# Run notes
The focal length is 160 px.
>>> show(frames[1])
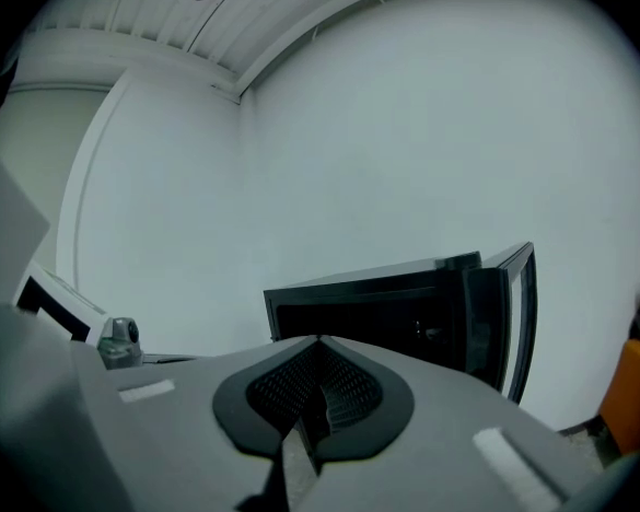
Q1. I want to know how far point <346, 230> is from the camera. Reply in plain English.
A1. Close to 0.676 meters.

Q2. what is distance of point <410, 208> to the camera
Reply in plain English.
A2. About 0.527 meters.

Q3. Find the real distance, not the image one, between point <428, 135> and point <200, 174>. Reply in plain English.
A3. 1.175 meters or so.

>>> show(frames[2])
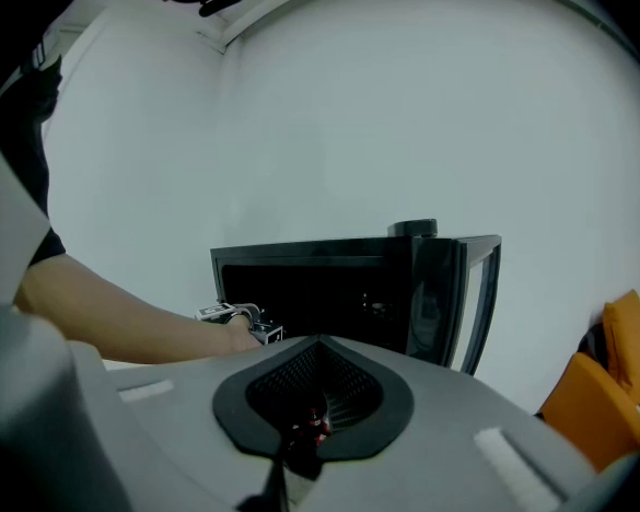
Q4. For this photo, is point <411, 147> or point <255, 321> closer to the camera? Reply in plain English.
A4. That's point <255, 321>.

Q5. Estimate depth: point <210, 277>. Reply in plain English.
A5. Its depth is about 0.845 meters.

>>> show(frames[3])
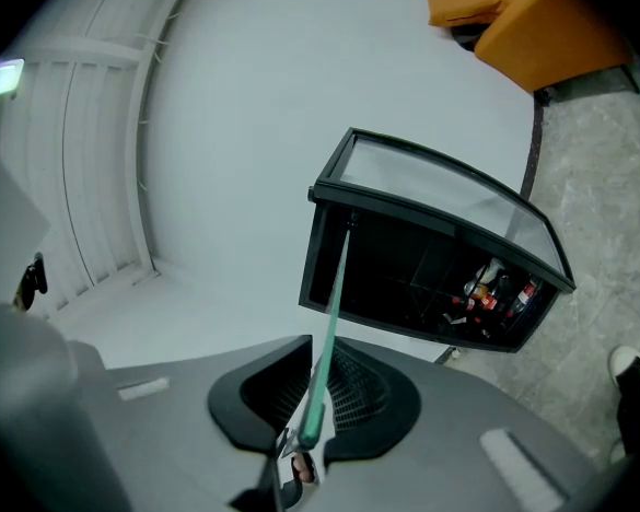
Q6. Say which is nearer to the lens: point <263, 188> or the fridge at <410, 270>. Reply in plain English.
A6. The fridge at <410, 270> is in front.

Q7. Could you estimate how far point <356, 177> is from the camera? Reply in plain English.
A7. Somewhere near 0.405 meters.

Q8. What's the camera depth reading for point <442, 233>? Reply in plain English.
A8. Approximately 0.325 meters.

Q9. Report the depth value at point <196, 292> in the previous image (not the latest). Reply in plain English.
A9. It's 0.774 meters away.

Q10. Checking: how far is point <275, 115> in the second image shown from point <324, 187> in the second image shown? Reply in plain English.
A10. About 0.475 meters apart.

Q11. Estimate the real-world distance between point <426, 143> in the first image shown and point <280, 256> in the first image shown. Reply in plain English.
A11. Looks like 0.836 meters.

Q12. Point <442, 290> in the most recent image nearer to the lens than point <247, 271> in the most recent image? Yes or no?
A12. yes

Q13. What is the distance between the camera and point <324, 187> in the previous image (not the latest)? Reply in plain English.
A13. That's 0.603 meters.

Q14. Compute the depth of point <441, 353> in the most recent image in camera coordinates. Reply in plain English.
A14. Maybe 0.905 meters.

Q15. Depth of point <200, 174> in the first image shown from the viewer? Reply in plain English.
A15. Point <200, 174> in the first image shown sits about 0.829 meters away.

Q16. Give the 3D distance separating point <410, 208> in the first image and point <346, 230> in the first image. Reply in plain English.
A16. It's about 0.265 meters.

